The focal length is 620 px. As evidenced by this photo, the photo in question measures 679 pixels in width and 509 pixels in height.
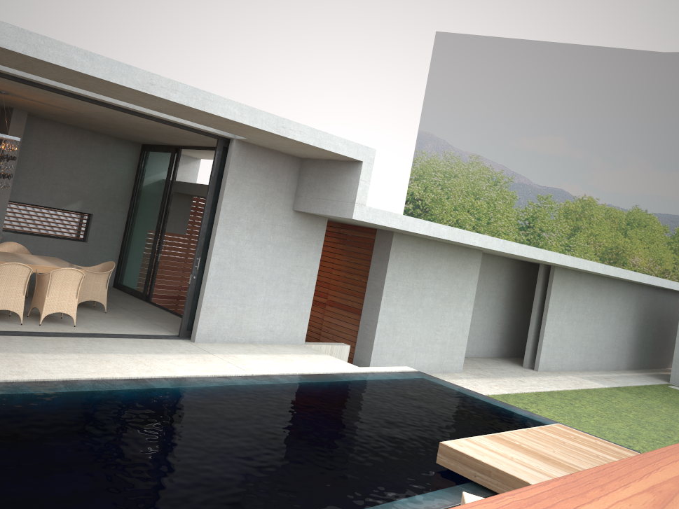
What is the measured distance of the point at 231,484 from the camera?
4974 millimetres

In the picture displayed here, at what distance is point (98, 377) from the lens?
278 inches

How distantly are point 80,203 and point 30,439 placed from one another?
28.9 feet

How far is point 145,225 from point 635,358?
18.0 meters

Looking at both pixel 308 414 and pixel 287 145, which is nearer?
pixel 308 414

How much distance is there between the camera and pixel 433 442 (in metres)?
7.06

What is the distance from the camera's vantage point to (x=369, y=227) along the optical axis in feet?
42.2

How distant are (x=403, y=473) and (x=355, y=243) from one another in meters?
8.11

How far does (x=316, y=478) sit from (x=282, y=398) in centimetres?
230

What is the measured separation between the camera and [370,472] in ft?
19.1

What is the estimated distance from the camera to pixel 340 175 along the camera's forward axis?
997cm

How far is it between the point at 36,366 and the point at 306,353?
15.2ft

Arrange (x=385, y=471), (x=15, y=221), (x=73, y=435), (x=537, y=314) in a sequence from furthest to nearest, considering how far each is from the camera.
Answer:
1. (x=537, y=314)
2. (x=15, y=221)
3. (x=385, y=471)
4. (x=73, y=435)

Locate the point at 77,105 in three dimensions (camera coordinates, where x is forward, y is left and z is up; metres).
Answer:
(9.21, 3.98, 2.26)

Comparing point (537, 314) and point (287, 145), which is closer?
point (287, 145)

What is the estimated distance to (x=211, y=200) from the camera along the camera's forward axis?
9830 millimetres

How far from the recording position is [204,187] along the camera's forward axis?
12.8 m

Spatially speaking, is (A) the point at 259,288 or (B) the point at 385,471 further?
(A) the point at 259,288

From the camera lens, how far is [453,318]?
1451cm

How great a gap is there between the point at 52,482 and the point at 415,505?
9.14ft

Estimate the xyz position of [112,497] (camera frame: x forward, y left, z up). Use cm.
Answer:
(441, 156, -166)

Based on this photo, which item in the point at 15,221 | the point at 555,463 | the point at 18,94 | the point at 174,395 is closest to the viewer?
the point at 555,463

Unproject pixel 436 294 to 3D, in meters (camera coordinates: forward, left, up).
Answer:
(13.94, -2.17, -0.88)
